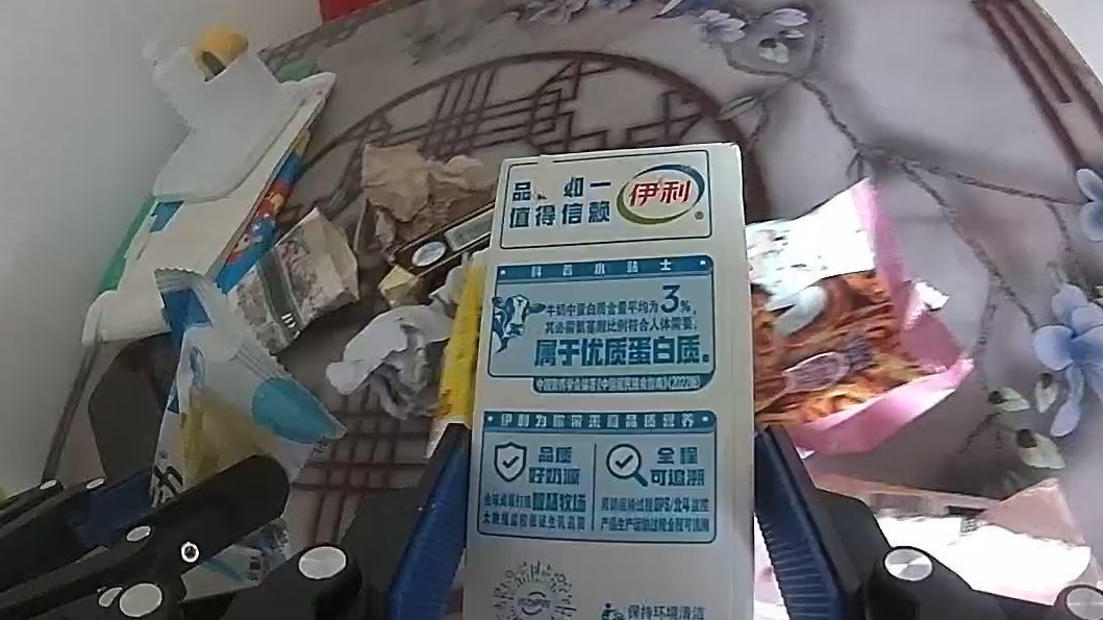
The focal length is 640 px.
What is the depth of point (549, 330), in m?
0.116
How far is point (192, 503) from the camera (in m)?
0.126
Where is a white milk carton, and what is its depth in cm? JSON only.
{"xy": [610, 472], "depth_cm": 10.5}
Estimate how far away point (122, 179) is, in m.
0.569
